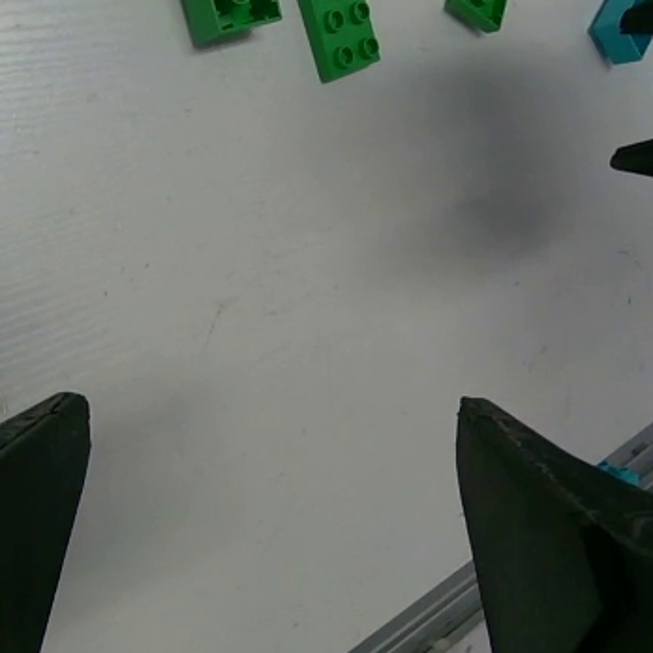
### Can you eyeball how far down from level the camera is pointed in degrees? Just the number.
51

